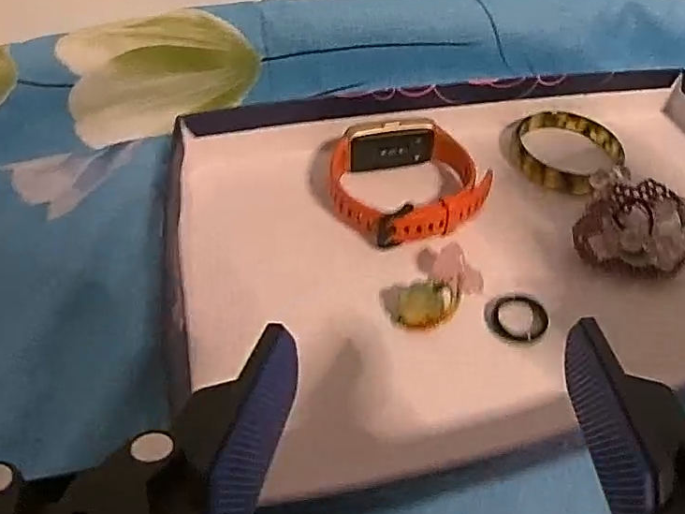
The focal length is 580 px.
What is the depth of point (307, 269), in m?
0.227
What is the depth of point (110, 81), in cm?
29.6
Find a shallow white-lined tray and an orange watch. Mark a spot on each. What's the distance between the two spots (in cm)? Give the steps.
Shallow white-lined tray: at (389, 403), depth ≈ 18.5 cm
Orange watch: at (400, 142), depth ≈ 26.9 cm
Offset in the image plane ≈ 9.4 cm
Depth offset = 26.9 - 18.5 = 8.4 cm
Straight-line distance = √(offset in the image plane² + depth offset²) = √(9.4² + 8.4²) = 12.6 cm
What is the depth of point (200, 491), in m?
0.068
